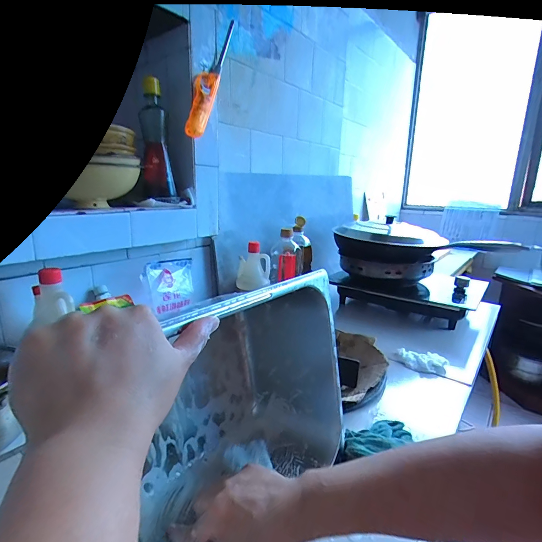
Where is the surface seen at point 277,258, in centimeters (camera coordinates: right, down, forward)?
(1.7, -3.4, 90.4)

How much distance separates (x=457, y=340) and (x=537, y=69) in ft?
3.284

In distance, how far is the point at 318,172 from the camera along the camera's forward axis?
47.41 inches

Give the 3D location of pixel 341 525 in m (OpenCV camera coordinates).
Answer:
(0.061, 0.222, 0.291)

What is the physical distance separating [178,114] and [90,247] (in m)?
0.318

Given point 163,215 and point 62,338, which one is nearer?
point 62,338

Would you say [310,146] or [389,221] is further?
[310,146]

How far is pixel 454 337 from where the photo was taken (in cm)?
112.9

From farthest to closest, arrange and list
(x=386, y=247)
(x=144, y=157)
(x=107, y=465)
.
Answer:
(x=386, y=247) > (x=144, y=157) > (x=107, y=465)

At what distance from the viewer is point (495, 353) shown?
1650mm

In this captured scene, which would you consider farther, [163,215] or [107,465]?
[163,215]

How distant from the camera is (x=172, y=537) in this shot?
0.337 meters

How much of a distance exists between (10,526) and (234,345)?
0.384 meters

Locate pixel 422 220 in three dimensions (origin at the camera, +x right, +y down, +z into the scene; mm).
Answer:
(1008, -340, 2223)

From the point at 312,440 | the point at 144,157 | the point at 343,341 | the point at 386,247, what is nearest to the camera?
the point at 312,440

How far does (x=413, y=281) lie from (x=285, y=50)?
76.2cm

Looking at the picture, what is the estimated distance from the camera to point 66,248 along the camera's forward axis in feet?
1.710

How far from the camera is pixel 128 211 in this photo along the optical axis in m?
0.583

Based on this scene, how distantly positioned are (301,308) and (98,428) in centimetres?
29.9

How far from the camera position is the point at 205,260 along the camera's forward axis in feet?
2.746

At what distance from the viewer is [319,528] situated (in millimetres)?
292

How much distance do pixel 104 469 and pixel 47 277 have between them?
440mm

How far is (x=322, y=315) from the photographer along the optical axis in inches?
16.70
